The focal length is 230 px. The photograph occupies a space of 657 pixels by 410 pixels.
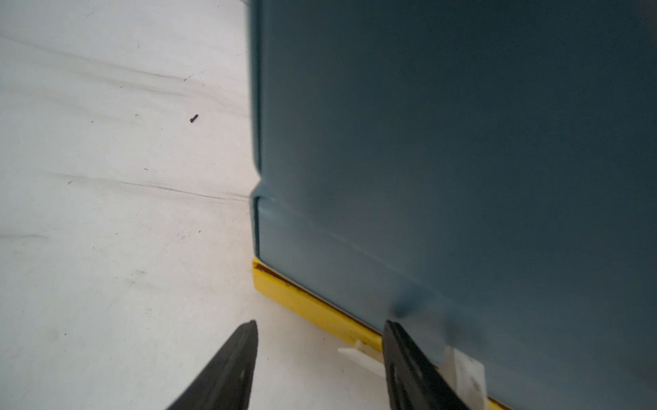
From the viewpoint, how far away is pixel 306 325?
0.615 ft

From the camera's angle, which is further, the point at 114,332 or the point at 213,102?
the point at 213,102

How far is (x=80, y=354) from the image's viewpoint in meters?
0.14

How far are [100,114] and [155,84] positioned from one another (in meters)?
0.06

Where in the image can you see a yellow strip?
(301, 301)

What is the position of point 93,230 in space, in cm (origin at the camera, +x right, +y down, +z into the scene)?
(-17.3, 1.9, 17.5)

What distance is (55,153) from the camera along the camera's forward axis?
19.0 centimetres

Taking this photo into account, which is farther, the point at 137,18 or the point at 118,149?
the point at 137,18

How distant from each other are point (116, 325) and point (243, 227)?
10.3 cm

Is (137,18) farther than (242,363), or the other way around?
(137,18)

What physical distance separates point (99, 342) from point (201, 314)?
0.06 meters

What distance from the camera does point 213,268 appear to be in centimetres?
18.6

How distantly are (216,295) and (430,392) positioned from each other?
16.1 centimetres

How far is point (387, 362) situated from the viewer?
0.09 metres

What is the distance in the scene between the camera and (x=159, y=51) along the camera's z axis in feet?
0.88

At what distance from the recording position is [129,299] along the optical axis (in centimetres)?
16.4

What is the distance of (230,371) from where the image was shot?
2.58 inches

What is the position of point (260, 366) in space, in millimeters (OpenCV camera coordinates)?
(-44, 110, 167)
